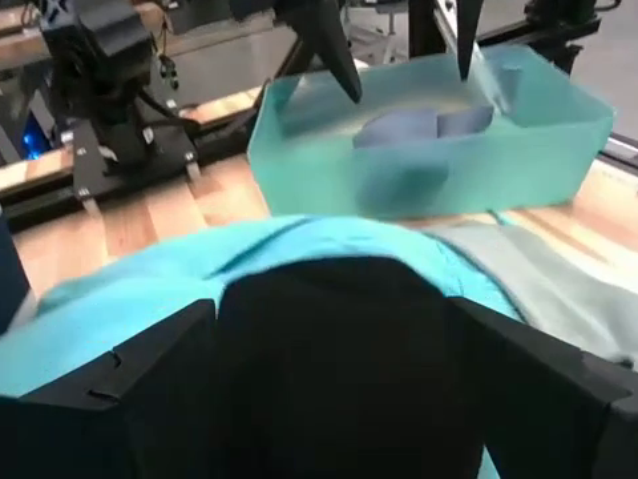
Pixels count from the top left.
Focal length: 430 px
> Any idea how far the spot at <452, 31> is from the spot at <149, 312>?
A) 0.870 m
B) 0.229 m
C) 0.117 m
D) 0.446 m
D
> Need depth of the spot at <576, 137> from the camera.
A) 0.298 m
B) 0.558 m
A
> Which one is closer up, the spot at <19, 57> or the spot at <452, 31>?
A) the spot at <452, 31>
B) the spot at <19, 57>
A
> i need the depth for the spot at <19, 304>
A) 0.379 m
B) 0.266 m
B
